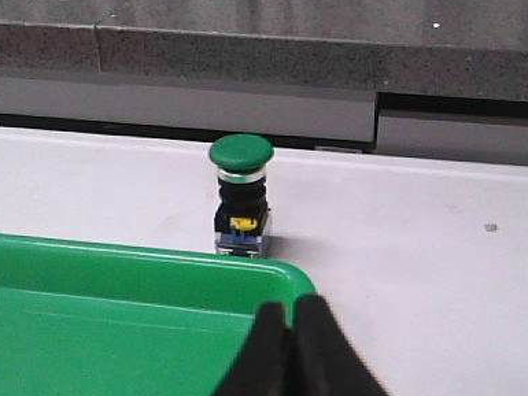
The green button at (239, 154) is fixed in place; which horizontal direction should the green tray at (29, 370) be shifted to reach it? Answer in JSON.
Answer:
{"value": "right"}
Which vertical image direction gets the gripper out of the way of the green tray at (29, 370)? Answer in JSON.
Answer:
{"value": "up"}
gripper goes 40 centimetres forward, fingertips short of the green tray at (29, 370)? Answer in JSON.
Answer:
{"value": false}
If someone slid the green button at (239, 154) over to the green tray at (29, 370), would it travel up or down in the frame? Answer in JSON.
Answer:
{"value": "down"}
